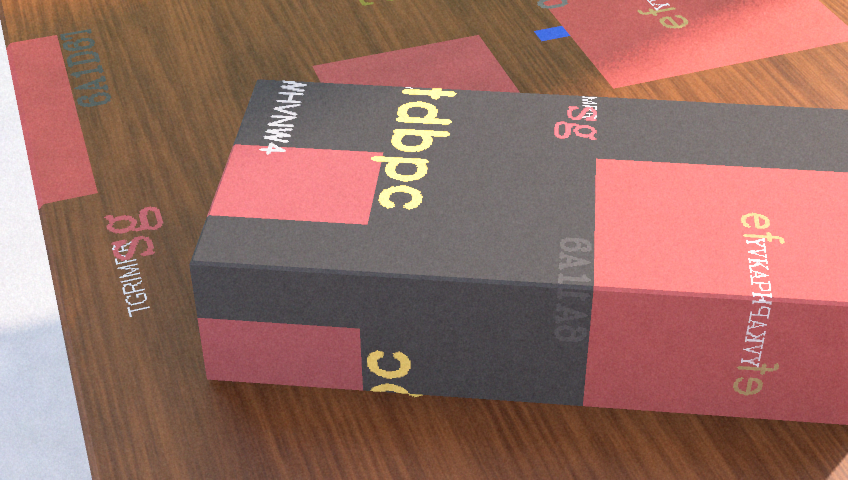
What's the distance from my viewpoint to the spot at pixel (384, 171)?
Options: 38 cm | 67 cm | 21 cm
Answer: 38 cm
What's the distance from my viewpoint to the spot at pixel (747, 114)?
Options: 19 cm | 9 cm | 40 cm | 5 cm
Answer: 40 cm
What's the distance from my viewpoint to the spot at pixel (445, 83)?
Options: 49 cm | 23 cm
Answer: 49 cm
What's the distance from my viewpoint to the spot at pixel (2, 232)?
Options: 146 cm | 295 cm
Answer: 146 cm
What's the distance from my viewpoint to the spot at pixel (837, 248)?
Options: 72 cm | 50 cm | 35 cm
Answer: 35 cm
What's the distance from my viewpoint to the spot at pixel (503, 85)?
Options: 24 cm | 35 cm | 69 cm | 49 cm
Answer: 49 cm
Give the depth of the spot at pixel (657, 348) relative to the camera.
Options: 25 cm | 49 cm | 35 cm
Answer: 35 cm
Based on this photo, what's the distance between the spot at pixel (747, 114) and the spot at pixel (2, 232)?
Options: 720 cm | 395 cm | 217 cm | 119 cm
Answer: 119 cm
